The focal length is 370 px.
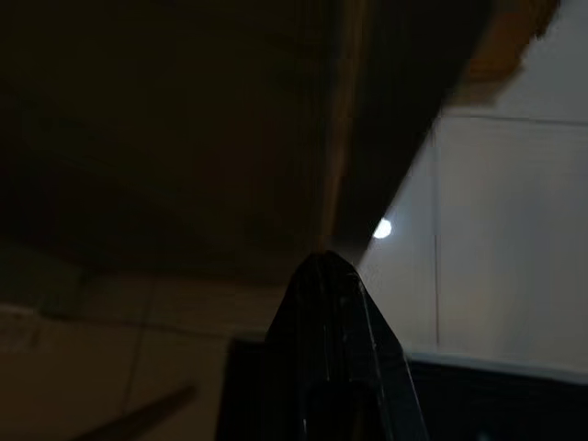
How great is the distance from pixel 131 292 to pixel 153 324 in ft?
0.303

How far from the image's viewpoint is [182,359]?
2.568 feet

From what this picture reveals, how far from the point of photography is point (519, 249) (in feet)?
2.663

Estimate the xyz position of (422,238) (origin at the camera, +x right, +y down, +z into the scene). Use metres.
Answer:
(0.286, 0.038, 0.825)

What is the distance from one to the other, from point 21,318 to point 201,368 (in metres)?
0.432

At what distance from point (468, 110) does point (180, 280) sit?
2.680ft

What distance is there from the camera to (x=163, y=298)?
2.718 feet

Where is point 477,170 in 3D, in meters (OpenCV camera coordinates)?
(0.434, -0.122, 0.871)

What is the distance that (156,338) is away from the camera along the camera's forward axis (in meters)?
0.801

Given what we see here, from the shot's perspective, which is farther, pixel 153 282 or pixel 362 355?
pixel 153 282

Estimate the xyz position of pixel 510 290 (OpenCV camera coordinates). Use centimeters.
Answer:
(46.3, 14.9, 78.5)

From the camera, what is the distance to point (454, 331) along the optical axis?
29.67 inches

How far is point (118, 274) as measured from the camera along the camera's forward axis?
852 millimetres

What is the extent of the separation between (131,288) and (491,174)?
0.880 m

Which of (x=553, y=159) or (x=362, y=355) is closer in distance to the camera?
(x=362, y=355)

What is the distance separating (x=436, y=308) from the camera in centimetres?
77.1

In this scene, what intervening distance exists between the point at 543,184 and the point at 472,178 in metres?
0.161

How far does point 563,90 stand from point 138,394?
123.7cm

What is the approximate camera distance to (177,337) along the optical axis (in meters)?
0.799

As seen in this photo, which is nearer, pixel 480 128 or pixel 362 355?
pixel 362 355

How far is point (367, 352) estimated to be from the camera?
0.070 meters
